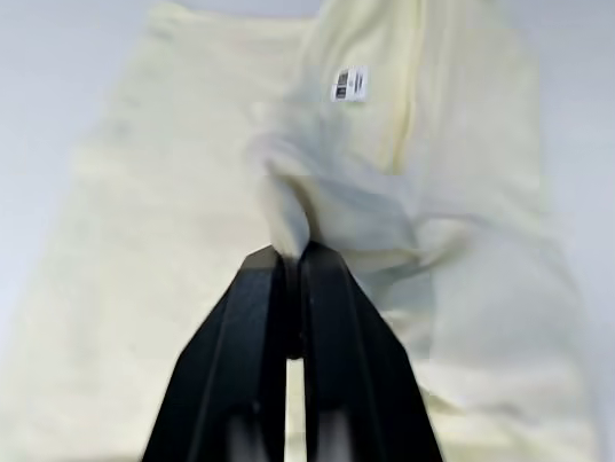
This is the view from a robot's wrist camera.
- Estimate how far from the lens pixel (x=128, y=357) is.
[A] 177 millimeters
[B] 94 millimeters
[C] 336 millimeters
[D] 635 millimeters
- [A]
- Estimate how far from the lens pixel (x=332, y=263) is.
[A] 49 millimeters
[B] 73 millimeters
- [B]
- Estimate how far from the lens pixel (x=15, y=367) is.
[A] 178 millimeters
[B] 355 millimeters
[C] 1411 millimeters
[D] 708 millimeters
- [A]
- Estimate how far from the lens pixel (x=380, y=154) is.
[A] 149 millimeters
[B] 217 millimeters
- [B]
- Estimate how far from the lens pixel (x=104, y=177) is.
[A] 232 millimeters
[B] 432 millimeters
[C] 124 millimeters
- [A]
- Estimate how far from the lens pixel (x=280, y=175) is.
[A] 269 millimeters
[B] 87 millimeters
[C] 153 millimeters
- [B]
